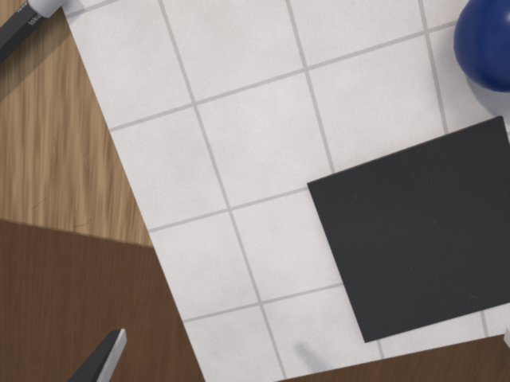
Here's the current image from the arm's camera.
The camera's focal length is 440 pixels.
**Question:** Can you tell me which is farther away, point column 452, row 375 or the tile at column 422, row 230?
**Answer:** I'd go with point column 452, row 375.

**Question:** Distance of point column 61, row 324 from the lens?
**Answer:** Approximately 131.0 centimetres.

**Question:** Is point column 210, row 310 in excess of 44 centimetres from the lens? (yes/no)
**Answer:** no

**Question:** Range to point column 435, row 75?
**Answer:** Roughly 17.5 centimetres from the viewpoint.

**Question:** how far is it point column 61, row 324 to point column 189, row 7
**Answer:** Looks like 134.6 centimetres.

